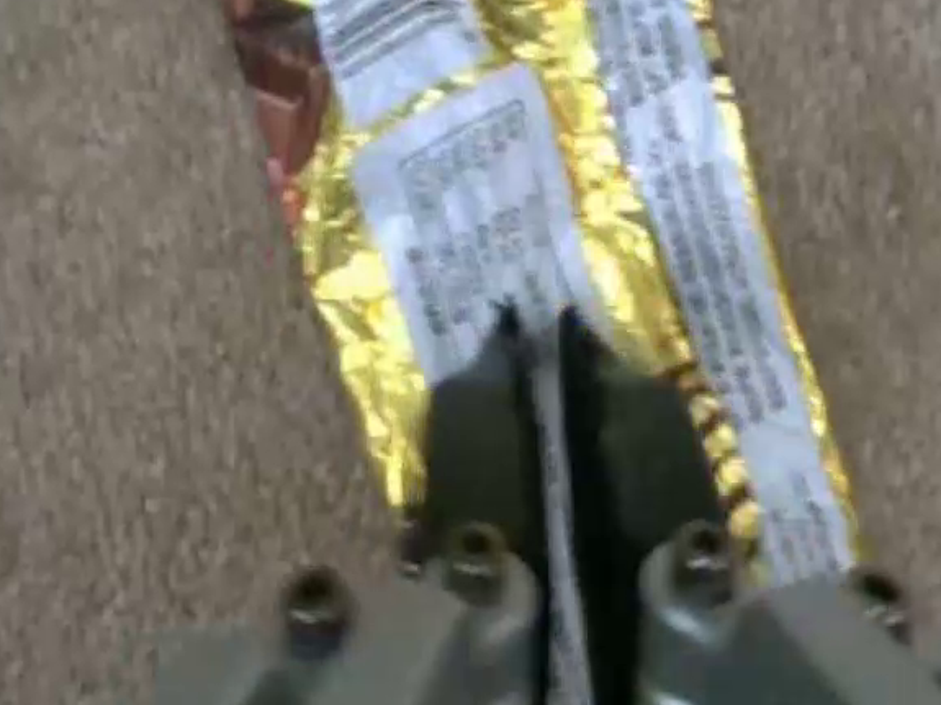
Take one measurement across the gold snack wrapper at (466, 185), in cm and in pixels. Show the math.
Real span ~ 7.8 cm
Endpoints: (294, 235), (739, 108)
Span in the image = sqrt((739 - 294)**2 + (235 - 108)**2) = 463 px
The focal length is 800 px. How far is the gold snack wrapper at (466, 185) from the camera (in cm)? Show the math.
Distance from the camera = focal length * real span / span in the image = 800 * 7.8 / 463 = 13.5 cm
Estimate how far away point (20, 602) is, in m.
0.14
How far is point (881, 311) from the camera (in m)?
0.14
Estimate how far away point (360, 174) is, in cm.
13.7
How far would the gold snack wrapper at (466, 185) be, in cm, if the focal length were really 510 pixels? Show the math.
Distance from the camera = focal length * real span / span in the image = 510 * 7.8 / 463 = 8.6 cm
